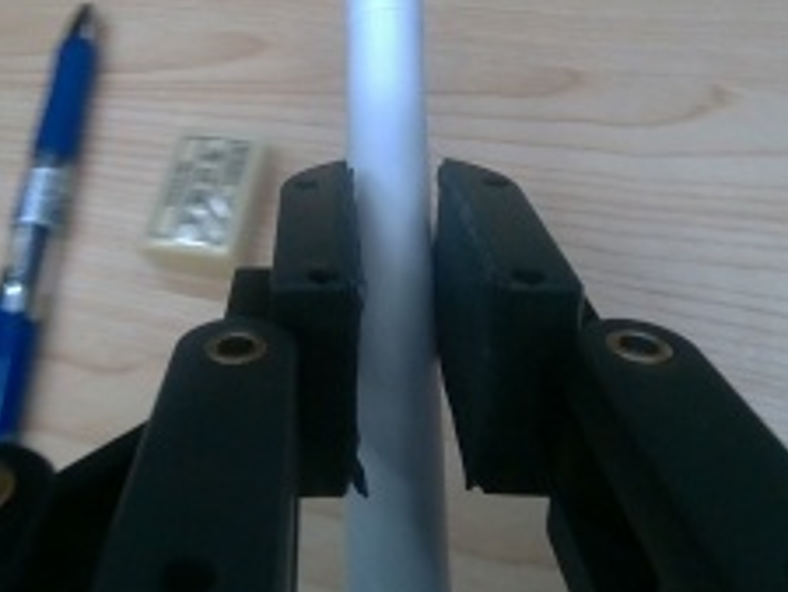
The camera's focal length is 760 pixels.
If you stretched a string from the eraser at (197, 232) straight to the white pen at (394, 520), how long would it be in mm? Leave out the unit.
92

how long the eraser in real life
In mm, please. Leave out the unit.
32

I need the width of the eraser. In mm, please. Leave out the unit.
23

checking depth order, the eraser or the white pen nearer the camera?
white pen

